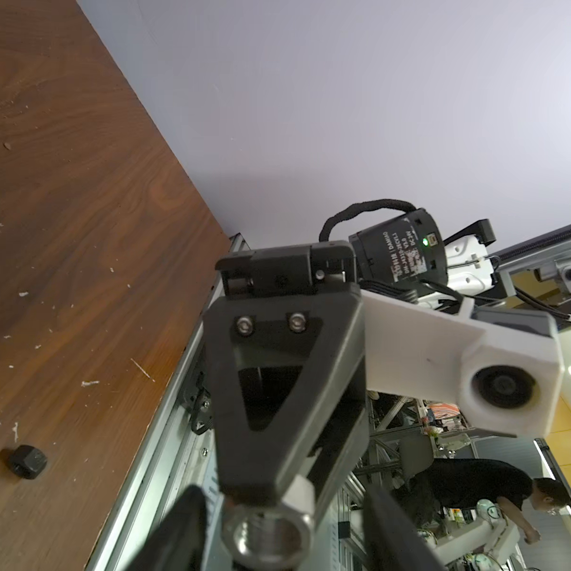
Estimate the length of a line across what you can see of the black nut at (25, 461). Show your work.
Actual size ≈ 2.4 cm
Edge pixels: (12, 452), (41, 471)
Apparent size = sqrt((41 - 12)^2 + (471 - 452)^2) = 35 px
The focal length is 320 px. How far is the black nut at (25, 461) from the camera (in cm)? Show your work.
Distance from the camera = focal length * actual size / apparent size = 320 * 2.4 / 35 = 21.9 cm
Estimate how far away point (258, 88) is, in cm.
50.6
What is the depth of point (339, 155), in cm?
54.6
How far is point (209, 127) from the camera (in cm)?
54.5
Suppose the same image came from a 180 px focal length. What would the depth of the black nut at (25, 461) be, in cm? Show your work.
Distance from the camera = focal length * actual size / apparent size = 180 * 2.4 / 35 = 12.3 cm
